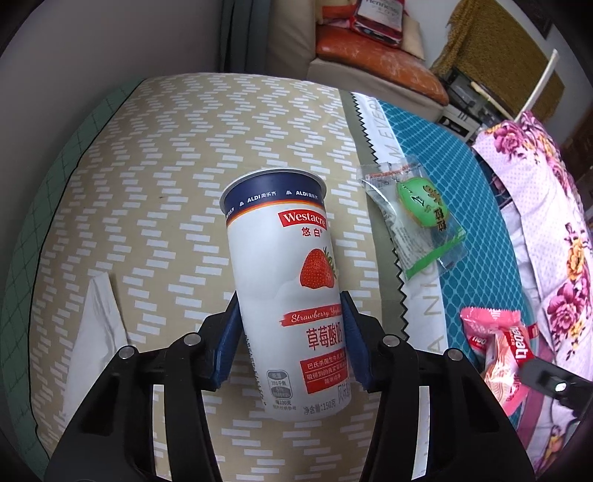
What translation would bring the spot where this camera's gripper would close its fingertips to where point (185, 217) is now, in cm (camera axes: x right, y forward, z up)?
(-7.0, 1.2, 5.1)

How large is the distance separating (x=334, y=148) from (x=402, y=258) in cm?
11.3

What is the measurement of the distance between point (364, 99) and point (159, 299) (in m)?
0.312

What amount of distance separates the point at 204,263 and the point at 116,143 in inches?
6.47

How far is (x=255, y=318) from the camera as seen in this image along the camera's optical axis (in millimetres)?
88

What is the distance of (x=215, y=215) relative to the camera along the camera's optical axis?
147 mm

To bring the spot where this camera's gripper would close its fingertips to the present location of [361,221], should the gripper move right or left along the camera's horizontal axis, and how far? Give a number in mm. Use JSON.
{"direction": "right", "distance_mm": 54}

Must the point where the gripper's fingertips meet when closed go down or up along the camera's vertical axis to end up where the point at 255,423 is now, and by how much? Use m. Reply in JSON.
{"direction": "down", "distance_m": 0.067}

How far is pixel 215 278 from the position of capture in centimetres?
13.0

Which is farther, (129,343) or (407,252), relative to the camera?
(407,252)

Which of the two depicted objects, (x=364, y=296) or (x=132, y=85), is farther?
(x=132, y=85)

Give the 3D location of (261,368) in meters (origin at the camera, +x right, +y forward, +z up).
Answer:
(-0.012, 0.085, -0.053)

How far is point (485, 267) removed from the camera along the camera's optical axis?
0.564ft

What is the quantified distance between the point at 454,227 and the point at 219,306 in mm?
183

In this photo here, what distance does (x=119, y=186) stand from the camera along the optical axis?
0.143 metres

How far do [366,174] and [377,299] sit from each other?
0.313 ft

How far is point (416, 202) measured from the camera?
144 mm

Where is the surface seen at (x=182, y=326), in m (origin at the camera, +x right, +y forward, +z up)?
(-0.062, 0.114, -0.049)

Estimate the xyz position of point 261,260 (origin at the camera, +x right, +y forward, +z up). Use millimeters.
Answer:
(-11, 89, -8)

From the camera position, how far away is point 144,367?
2.43 inches

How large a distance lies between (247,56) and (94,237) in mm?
855

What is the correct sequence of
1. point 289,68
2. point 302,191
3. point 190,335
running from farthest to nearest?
point 289,68 → point 302,191 → point 190,335

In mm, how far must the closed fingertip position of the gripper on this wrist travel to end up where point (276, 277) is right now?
49

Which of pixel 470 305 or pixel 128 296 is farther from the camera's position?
pixel 470 305

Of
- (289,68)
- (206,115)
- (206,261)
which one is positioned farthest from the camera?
(289,68)

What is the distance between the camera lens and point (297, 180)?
0.322 feet

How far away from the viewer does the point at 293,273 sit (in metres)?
0.087
